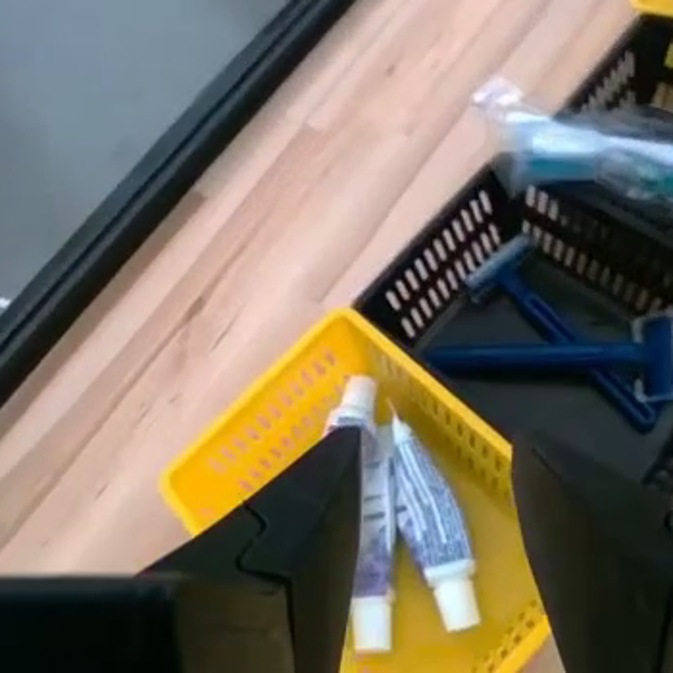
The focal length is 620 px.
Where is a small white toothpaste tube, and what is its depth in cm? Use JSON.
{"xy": [381, 508], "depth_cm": 26.8}
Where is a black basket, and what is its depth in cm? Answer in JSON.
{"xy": [606, 272], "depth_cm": 30.2}
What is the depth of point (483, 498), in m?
0.286
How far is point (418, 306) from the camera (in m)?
0.310
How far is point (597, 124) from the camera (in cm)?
27.5
